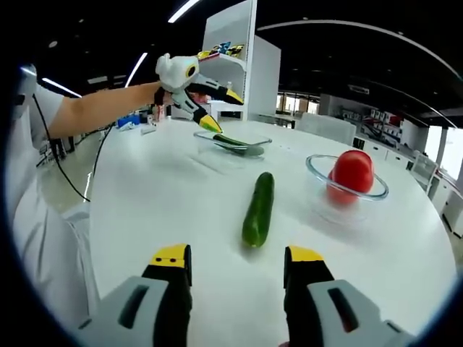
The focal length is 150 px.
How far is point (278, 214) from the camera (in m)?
0.215
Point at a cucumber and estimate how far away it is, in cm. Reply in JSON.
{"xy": [256, 224], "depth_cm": 15.7}
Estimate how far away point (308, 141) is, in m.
0.733
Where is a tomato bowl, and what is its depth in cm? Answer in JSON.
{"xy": [341, 205], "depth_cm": 23.5}
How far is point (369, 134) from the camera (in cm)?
426.5
